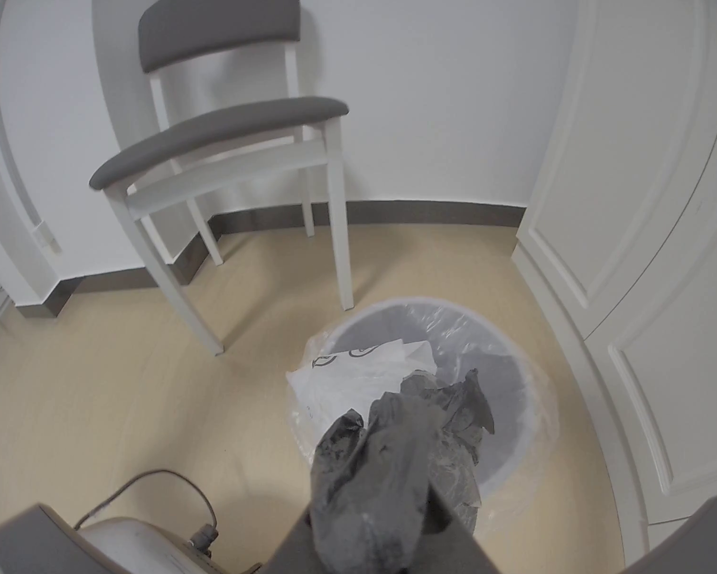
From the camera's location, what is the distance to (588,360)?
15.27 inches

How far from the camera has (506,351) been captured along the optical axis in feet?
0.79

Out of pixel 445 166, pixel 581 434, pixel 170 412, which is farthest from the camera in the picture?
pixel 445 166

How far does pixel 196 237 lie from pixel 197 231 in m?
0.03

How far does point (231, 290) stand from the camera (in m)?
0.69

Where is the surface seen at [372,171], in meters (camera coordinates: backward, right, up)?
(-0.787, 0.042, 0.384)

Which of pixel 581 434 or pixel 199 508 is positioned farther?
pixel 581 434

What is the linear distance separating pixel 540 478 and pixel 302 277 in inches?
29.25

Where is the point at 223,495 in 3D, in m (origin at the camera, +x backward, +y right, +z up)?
(-0.308, -0.245, -0.355)

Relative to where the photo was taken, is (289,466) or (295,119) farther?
(289,466)

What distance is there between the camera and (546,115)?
1.937 ft

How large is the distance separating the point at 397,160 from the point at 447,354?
2.235 feet

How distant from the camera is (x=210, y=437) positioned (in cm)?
38.7

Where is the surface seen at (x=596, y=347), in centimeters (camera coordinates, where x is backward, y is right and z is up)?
(-36.0, 48.7, -11.2)

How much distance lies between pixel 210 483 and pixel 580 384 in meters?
0.80

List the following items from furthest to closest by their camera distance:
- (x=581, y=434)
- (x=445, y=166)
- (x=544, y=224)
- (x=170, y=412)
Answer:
(x=445, y=166), (x=544, y=224), (x=170, y=412), (x=581, y=434)

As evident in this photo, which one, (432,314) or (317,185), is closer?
(432,314)

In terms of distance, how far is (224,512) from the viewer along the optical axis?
287 millimetres

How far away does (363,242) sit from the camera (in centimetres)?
82.8

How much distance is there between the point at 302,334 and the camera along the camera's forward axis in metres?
0.56

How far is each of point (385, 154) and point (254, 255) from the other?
541 millimetres

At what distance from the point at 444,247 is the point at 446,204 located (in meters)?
0.19

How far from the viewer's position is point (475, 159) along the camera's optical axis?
0.73 meters
